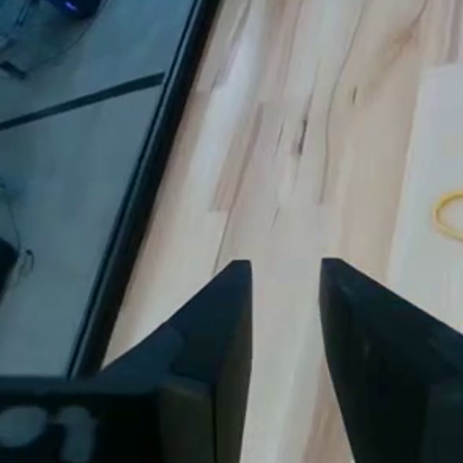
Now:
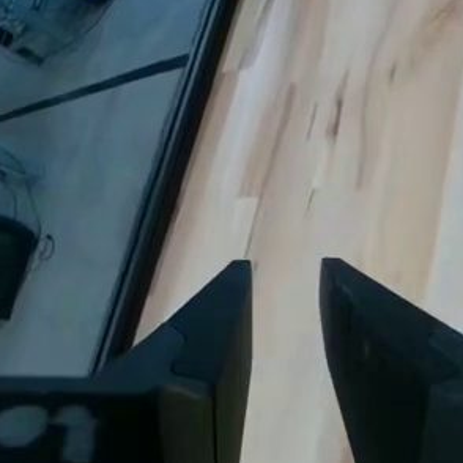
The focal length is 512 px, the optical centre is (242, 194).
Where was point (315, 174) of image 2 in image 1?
[281, 190]
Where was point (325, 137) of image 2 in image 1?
[291, 154]
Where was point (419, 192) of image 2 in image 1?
[376, 208]
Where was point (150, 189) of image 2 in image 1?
[124, 204]
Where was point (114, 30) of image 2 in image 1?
[97, 46]
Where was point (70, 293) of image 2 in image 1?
[49, 309]
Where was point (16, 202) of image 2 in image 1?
out of view
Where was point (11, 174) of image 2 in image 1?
out of view
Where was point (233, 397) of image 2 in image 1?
on the gripper
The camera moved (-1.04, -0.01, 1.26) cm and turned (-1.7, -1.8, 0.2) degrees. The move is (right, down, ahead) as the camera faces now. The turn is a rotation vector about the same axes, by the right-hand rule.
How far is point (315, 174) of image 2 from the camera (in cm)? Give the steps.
Match in image 1: (281, 190)
Lens distortion: small
Without the rotation = (281, 190) rotated by (1.7, 1.8, -0.2) degrees = (297, 175)
Disparity in x = 297 - 315 = -18 px
Pixels from centre = 297 - 242 = 55 px
Depth = (focal length * move right - pixels from centre * move ahead) / disparity = (512 * (-1.04) - 55 * 1.26) / (-18) = (-532.48 - 69.3) / (-18) = -601.78 / (-18) = 33.4 cm
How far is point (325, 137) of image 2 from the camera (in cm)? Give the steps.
Match in image 1: (291, 154)
Lens distortion: small
Without the rotation = (291, 154) rotated by (1.7, 1.8, -0.2) degrees = (307, 138)
Disparity in x = 307 - 325 = -18 px
Pixels from centre = 307 - 242 = 65 px
Depth = (focal length * move right - pixels from centre * move ahead) / disparity = (512 * (-1.04) - 65 * 1.26) / (-18) = (-532.48 - 81.9) / (-18) = -614.38 / (-18) = 34.1 cm
